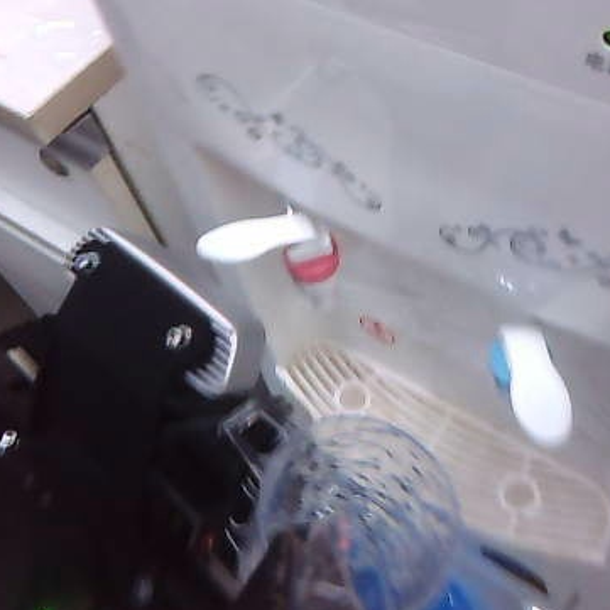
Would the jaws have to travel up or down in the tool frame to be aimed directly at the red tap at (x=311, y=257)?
Down.
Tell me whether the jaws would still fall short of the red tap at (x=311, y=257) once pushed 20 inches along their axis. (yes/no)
No.
